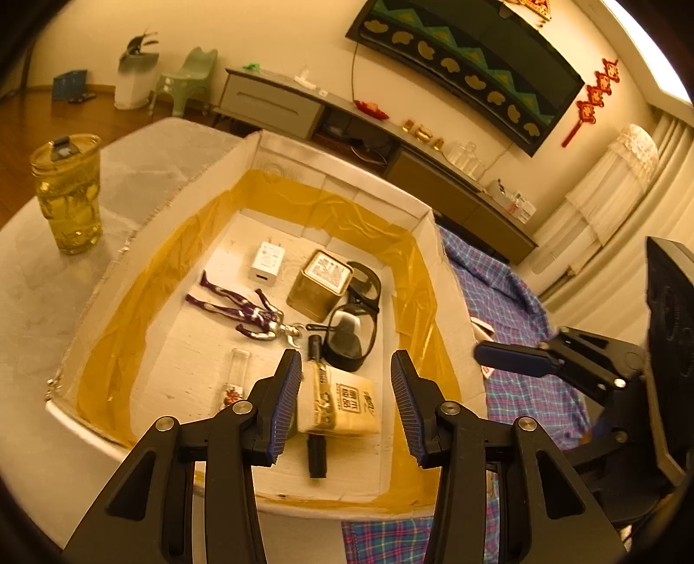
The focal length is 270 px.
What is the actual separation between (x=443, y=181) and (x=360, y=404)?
1.462 metres

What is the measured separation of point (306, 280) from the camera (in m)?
0.249

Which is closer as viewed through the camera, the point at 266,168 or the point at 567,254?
the point at 266,168

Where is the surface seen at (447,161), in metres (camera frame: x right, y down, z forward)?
(0.642, -0.782, 1.439)

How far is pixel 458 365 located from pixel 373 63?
1772mm

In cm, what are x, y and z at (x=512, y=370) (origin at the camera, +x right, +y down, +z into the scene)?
(10.8, 5.3, 14.2)

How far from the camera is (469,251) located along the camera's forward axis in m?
0.552

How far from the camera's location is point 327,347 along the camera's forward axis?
0.254m

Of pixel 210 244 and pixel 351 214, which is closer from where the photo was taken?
pixel 210 244

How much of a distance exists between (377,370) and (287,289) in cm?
13.0

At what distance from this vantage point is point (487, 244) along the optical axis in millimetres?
1605

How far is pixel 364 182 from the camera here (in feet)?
0.939

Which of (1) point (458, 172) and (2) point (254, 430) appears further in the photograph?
(1) point (458, 172)

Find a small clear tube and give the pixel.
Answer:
[237, 378]

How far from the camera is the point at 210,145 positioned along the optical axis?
0.413 meters

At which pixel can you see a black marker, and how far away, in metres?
(317, 451), 0.181 metres

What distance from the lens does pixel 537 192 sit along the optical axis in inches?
62.14

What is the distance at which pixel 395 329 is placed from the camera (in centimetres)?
29.2

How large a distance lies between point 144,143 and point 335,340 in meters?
0.486

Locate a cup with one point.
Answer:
(67, 191)

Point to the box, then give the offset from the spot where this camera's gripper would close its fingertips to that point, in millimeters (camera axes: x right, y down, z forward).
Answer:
(427, 216), offset (102, -121, 174)
